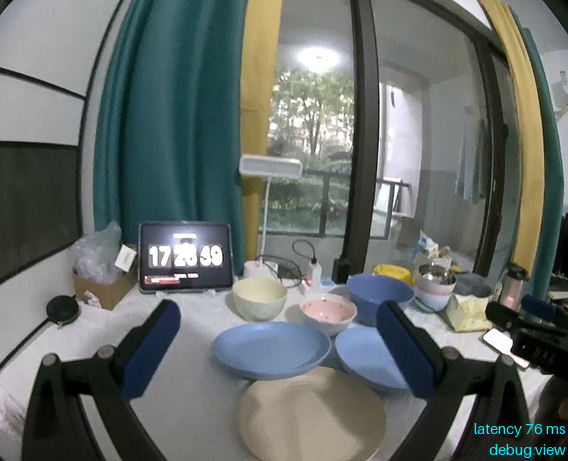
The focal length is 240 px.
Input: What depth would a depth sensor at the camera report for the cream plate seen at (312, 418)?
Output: Approximately 0.244 m.
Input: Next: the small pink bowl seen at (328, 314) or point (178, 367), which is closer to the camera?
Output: Point (178, 367).
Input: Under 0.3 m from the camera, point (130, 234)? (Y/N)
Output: N.
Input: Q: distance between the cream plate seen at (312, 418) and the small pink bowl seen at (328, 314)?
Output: Approximately 0.273 m.
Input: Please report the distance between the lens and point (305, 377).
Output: Approximately 0.317 m.
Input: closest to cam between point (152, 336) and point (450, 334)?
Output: Point (152, 336).
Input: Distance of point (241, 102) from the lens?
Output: Approximately 0.531 m.
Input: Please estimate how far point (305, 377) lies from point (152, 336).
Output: Approximately 0.317 m.
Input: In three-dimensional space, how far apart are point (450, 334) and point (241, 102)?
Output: Approximately 0.763 m.
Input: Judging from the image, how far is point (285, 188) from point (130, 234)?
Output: Approximately 0.514 m.
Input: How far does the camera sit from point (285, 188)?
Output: Approximately 0.774 m.
